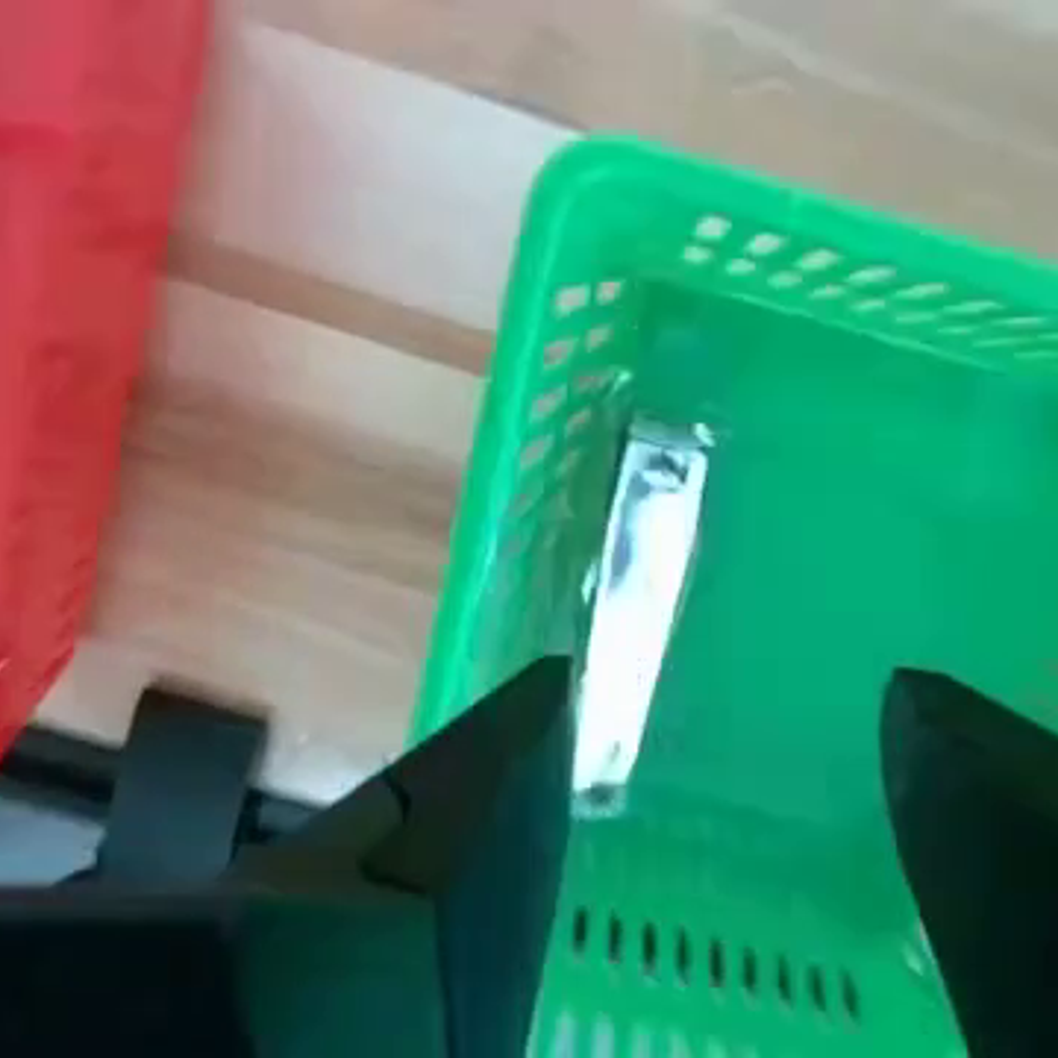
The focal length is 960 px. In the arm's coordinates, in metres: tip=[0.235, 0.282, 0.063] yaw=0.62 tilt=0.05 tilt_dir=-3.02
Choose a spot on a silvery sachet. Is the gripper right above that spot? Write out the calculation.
Silvery sachet: pixel (645, 589)
Spot straight below the gripper: (713, 509)
Error right in the picture ≈ -0.012 m
Error up in the picture ≈ -0.012 m
Picture right, in the arm's axes = (cos(yaw), sin(yaw)) = (cos(0.62), sin(0.62)) = (0.814, 0.581)
Picture up, in the arm's axes = (-sin(yaw), cos(yaw)) = (-0.581, 0.814)
Move = error right * picture right + error up * picture up = -0.012 * (0.814, 0.581) + (-0.012) * (-0.581, 0.814) = (-0.003, -0.017) m
New position = tip + move = (0.235, 0.282) + (-0.003, -0.017) = (0.232, 0.265) m
Distance to move = sqrt((-0.003)^2 + (-0.017)^2) = 0.017 m
Lined up (within 0.02 m)? 0.017 < 0.02, so yes
